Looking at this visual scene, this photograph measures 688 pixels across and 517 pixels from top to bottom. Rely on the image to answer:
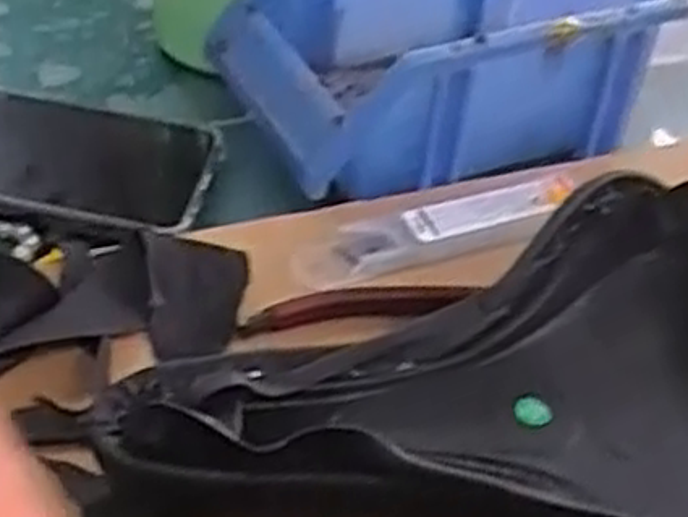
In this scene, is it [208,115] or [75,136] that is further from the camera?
[208,115]

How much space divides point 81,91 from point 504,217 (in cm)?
21.7

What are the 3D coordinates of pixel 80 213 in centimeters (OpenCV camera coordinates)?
(-10.4, -1.8, 43.7)

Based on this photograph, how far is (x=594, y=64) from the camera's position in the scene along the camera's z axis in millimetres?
484

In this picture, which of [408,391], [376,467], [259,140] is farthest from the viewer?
[259,140]

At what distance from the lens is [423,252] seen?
433 mm

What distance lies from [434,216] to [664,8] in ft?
0.47

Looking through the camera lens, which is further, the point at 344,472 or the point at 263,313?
the point at 263,313

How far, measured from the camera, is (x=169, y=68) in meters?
0.55

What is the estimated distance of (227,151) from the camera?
1.644ft

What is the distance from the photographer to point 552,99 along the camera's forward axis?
485mm

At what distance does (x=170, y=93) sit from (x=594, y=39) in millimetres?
203

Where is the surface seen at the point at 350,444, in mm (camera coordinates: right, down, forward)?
(2, 50, 305)

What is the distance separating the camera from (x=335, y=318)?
1.330ft

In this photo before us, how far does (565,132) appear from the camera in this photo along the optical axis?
1.638 feet

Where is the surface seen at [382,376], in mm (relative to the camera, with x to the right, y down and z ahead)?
(12, 36, 341)

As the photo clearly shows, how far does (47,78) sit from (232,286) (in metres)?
0.20

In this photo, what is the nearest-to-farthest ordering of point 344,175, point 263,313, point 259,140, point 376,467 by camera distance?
point 376,467
point 263,313
point 344,175
point 259,140

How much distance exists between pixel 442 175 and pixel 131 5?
8.94 inches

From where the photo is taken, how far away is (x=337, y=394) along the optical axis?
336 millimetres

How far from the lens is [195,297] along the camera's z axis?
401 millimetres

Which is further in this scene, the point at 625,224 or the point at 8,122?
the point at 8,122

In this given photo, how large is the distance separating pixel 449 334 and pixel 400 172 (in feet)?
0.42
